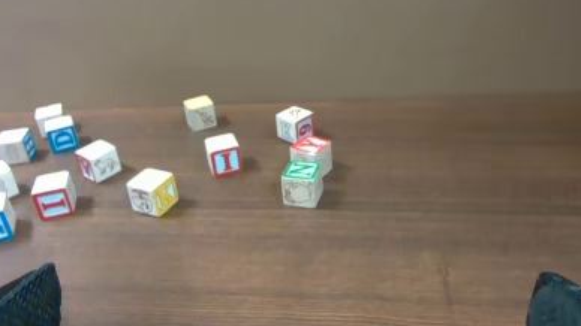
Suppose the frame gets spun around a half turn. Would the cat cube at x=98, y=157 then be to the right or left of the red-faced cube at x=220, y=145? right
In this photo, which way should my eyes move to go from the cat cube at x=98, y=157 to the red-faced cube at x=220, y=145, left or right? right
Which direction, left or right, do you sweep the bird cube at x=151, y=187 to get it closer to the gripper, as the camera sees it? right
To separate the bird cube at x=151, y=187 from the gripper, is it good advice to move the bird cube at x=151, y=187 toward the camera image's left? yes
